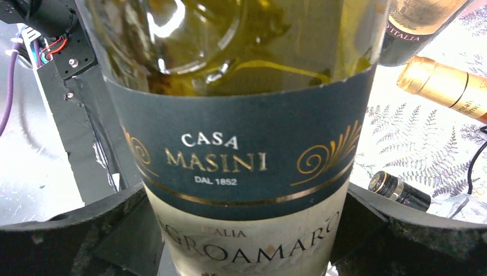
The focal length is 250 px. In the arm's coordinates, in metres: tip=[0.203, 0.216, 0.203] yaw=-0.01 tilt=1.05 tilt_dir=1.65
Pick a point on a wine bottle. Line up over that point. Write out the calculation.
Wine bottle: pixel (239, 77)
Spot straight below the gripper: (244, 171)
Error right in the picture ≈ 0.018 m (as if seen from straight overhead; perspective puts the point's pixel left of the landing spot)
Error up in the picture ≈ 0.013 m
Picture right, in the arm's axes = (cos(yaw), sin(yaw)) = (cos(-0.01), sin(-0.01)) = (1.000, -0.010)
Picture up, in the arm's axes = (-sin(yaw), cos(yaw)) = (0.010, 1.000)
Move = error right · picture right + error up · picture up = 0.018 · (1.000, -0.010) + 0.013 · (0.010, 1.000) = (0.018, 0.013) m
Target = tip + move = (0.203, 0.216) + (0.018, 0.013) = (0.221, 0.229) m
Distance to move = √(0.018² + 0.013²) = 0.022 m
Lined up before the move (within 0.02 m)? 0.022 ≥ 0.02, so no
